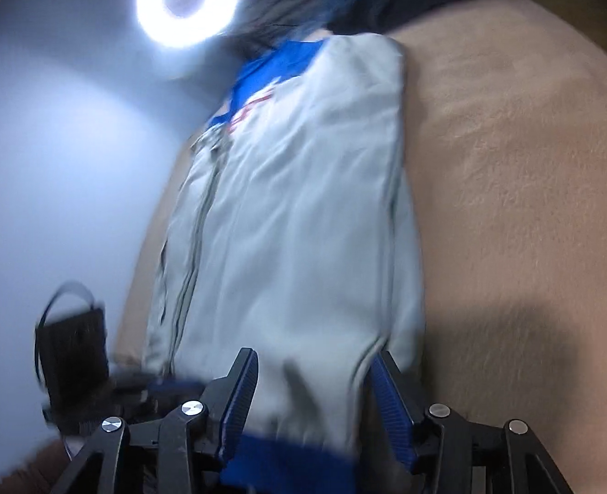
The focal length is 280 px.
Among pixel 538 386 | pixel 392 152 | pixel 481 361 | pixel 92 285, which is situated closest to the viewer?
pixel 538 386

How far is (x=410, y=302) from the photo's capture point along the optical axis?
0.141 meters

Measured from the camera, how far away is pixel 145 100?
2.459 ft

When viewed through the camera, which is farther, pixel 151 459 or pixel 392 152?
pixel 392 152

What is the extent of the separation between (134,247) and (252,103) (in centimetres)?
50.7

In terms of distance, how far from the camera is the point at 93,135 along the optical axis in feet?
2.014

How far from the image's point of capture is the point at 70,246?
547mm

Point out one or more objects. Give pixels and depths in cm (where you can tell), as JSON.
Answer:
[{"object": "ring light", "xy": [186, 1]}, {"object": "jacket", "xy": [299, 218], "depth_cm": 22.4}, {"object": "tan blanket", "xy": [537, 191], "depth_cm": 11.2}]

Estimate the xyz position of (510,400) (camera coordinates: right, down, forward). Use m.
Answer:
(0.091, 0.064, 0.084)

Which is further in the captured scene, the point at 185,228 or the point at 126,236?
the point at 126,236

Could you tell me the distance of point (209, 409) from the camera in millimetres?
74

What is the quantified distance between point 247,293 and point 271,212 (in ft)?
0.261

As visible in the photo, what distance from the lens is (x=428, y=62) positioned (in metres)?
0.220

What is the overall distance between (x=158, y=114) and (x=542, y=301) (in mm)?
1037

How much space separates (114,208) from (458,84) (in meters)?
0.812

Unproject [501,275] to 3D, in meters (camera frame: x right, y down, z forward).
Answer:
(0.097, 0.011, 0.113)

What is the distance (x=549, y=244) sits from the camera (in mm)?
99

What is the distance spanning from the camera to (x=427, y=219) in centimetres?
15.7
